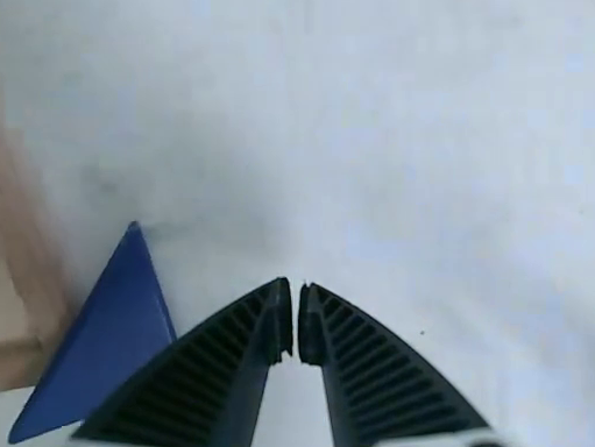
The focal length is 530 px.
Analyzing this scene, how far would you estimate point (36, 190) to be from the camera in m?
0.16

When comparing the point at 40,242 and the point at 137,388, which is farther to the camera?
the point at 40,242

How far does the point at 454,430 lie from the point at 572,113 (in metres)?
0.10

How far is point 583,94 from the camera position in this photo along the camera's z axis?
0.484ft

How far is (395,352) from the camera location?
0.345 feet

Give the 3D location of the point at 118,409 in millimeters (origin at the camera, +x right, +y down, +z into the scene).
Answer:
(-29, 30, 86)

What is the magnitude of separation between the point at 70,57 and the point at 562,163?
144 mm

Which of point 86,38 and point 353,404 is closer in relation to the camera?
point 353,404

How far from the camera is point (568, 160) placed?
0.15 meters

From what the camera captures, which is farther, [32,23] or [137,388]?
[32,23]

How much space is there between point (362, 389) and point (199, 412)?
0.095 feet

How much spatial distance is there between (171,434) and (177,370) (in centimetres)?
1.5

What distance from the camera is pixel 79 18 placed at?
0.14 metres

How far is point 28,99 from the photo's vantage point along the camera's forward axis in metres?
0.15

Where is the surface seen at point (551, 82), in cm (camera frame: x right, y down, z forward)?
(7.0, -3.9, 14.7)

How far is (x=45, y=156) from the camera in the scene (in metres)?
0.16

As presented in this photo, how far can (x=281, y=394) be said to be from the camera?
17.9 centimetres

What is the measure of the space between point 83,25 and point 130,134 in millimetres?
32

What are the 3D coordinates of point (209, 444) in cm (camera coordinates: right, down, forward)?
(-1.3, 3.4, 8.1)

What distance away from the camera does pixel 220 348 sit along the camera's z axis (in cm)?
10.6
